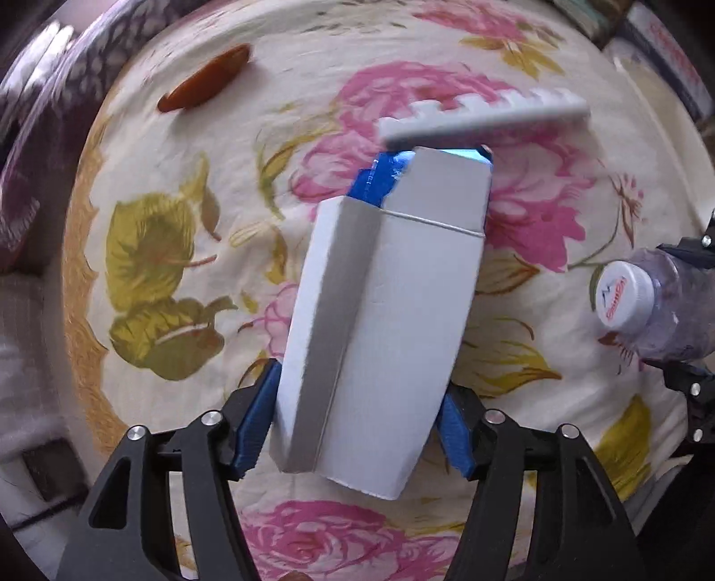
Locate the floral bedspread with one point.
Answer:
[152,178]

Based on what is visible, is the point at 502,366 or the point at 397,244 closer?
the point at 397,244

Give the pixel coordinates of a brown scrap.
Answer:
(205,77)

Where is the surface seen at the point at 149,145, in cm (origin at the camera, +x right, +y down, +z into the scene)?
(-16.2, -12.1, 15.1)

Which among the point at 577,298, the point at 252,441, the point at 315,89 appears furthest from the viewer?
the point at 315,89

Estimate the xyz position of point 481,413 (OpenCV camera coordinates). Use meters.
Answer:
(0.041, 0.037, 0.075)

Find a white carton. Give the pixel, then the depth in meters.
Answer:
(385, 321), 0.087 meters

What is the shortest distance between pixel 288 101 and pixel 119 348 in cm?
20.6

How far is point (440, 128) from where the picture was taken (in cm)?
9.2

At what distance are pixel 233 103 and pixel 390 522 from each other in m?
0.28

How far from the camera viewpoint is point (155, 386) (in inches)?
5.51

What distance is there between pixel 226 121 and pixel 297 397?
0.17m

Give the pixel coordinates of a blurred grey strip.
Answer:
(483, 118)

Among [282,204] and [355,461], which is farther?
[282,204]

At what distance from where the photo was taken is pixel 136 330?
0.472 feet

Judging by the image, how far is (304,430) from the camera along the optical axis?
86 millimetres

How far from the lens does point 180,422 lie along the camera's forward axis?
0.447 feet

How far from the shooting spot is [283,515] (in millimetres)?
124

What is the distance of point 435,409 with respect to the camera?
84mm

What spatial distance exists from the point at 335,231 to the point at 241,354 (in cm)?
8.5

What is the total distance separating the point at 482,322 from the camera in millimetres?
114
